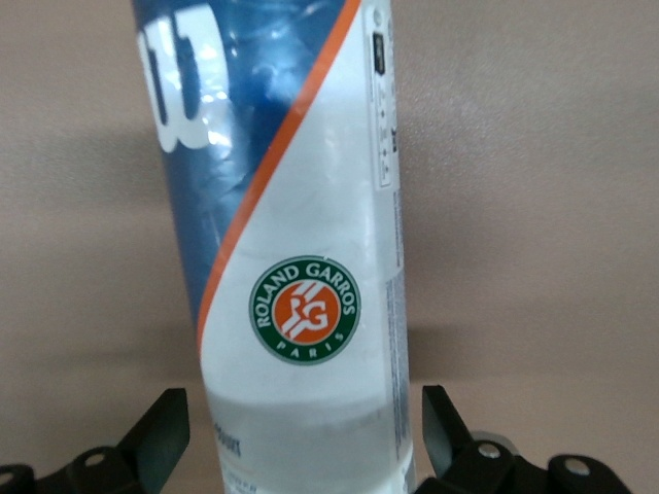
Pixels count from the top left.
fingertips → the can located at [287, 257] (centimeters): 8.4
